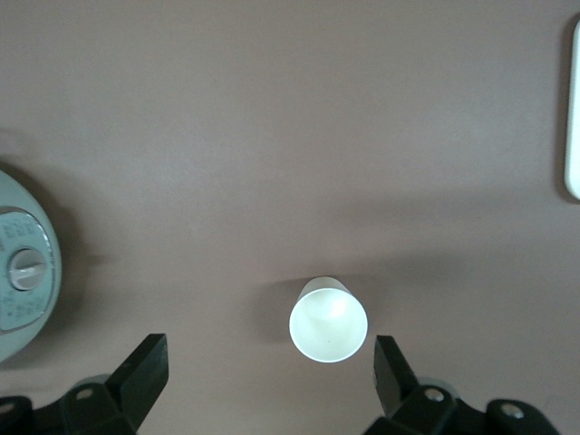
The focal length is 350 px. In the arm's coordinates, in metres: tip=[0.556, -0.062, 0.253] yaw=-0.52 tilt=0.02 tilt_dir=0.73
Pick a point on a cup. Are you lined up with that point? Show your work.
Cup: at (319, 314)
Where the gripper would land: (283, 257)
Error right in the image ~ 0.042 m
Error up in the image ~ -0.071 m
Image right, in the arm's axes = (cos(yaw), sin(yaw)) = (cos(-0.52), sin(-0.52)) = (0.868, -0.497)
Image up, in the arm's axes = (-sin(yaw), cos(yaw)) = (0.497, 0.868)
Move = error right * image right + error up * image up = 0.042 * (0.868, -0.497) + (-0.071) * (0.497, 0.868) = (0.001, -0.083) m
Target = tip + move = (0.556, -0.062) + (0.001, -0.083) = (0.557, -0.145) m
Distance to move = sqrt(0.001**2 + (-0.083)**2) = 0.083 m
Lined up (within 0.02 m)? 0.083 >= 0.02, so no
